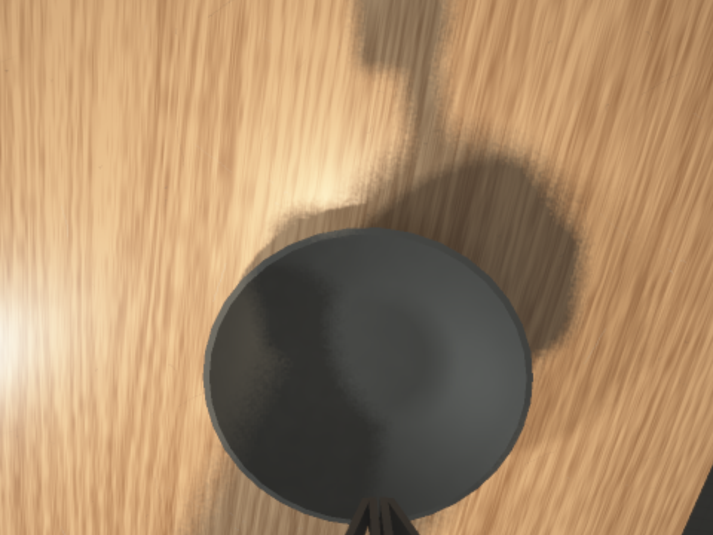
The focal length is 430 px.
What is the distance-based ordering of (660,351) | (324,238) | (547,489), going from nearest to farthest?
(324,238) < (660,351) < (547,489)

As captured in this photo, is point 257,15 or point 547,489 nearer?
point 257,15

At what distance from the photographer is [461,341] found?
0.728 ft

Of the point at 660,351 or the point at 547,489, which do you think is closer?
the point at 660,351

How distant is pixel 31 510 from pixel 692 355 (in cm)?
39.8

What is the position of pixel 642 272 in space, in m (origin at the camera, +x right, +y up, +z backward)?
(0.146, -0.003, -0.222)

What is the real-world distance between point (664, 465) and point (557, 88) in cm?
21.9

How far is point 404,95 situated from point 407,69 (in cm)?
1.2

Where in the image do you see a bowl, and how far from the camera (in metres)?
[367,373], 0.234 metres

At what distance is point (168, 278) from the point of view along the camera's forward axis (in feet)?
0.743

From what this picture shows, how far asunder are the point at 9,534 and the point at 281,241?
26.3 centimetres

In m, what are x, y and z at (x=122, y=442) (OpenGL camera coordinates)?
(-0.139, -0.103, -0.251)

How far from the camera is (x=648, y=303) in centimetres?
22.6

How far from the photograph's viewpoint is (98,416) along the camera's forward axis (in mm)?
247

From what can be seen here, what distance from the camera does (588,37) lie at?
0.644 feet

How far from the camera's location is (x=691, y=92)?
201 mm

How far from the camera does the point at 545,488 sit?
10.02 inches

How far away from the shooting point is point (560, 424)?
0.244m
